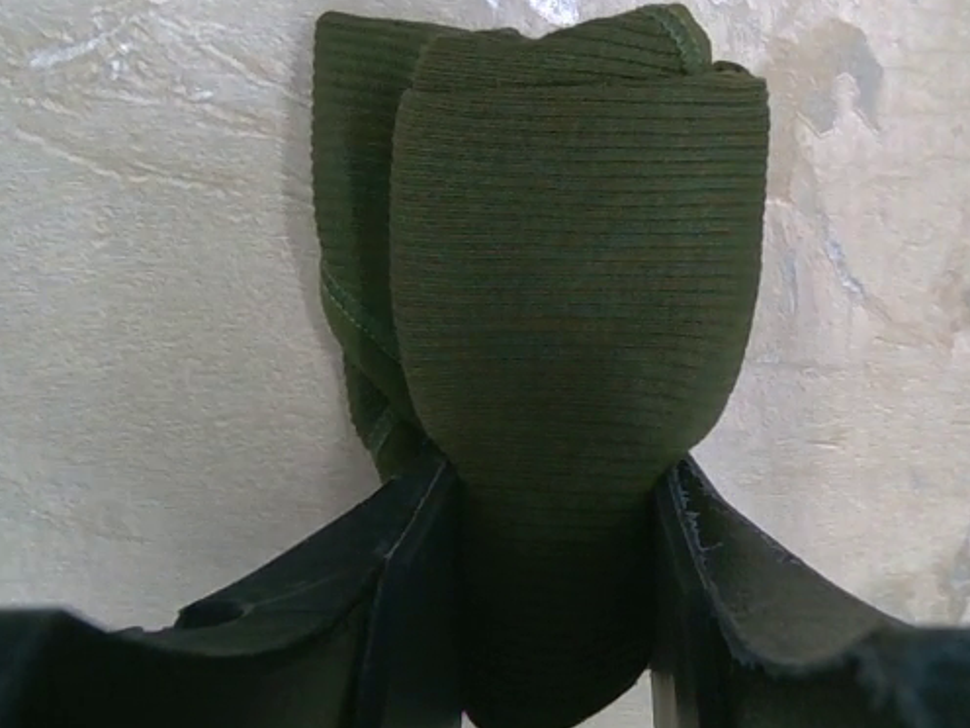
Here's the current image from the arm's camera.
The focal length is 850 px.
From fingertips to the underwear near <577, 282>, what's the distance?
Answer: About 1.9 inches straight-line.
